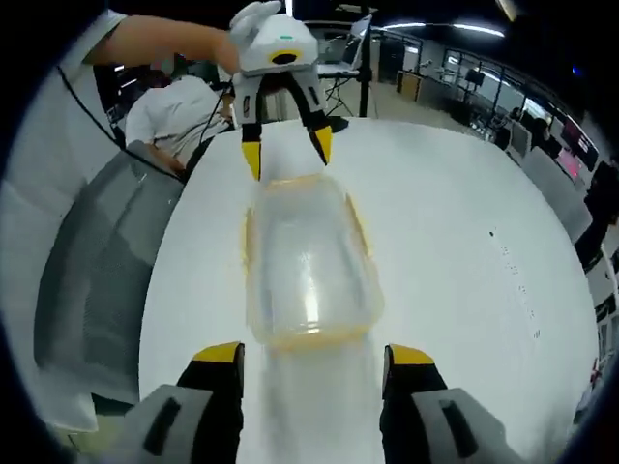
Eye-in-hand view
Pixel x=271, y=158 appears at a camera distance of 40.4 centimetres.
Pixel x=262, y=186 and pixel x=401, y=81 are 425.6 centimetres apart.
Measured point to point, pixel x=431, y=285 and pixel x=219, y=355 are 24.1 centimetres apart.
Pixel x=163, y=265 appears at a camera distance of 26.1 centimetres.
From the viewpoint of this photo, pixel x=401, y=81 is 266.4 centimetres away.
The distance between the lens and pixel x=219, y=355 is 8.1 centimetres.
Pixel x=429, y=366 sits 6.8 centimetres from the camera.
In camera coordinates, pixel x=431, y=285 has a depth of 22.1 centimetres.
